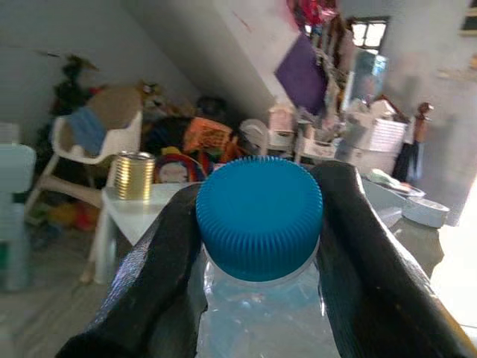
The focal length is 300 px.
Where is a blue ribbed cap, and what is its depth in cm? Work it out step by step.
Pixel: (261, 203)
Edges: (197, 219), (321, 219)
Size in the image = 321 - 197 = 124 px
Physical size ≈ 2.9 cm
Depth = focal length × physical size / size in the image = 300 × 2.9 / 124 = 7.0 cm
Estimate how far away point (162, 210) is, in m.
0.08
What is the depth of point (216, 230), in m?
0.07
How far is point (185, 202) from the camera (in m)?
0.08
